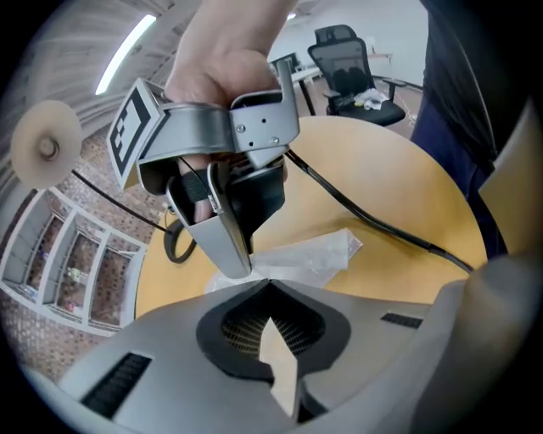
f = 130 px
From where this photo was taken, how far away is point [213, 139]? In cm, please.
7.6 cm.

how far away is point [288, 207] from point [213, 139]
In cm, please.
15.6 cm.

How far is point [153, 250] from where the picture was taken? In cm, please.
41.6 cm.

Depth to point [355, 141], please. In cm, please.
21.2 cm.

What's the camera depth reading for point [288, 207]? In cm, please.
20.9 cm.

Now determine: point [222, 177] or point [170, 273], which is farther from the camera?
Point [170, 273].

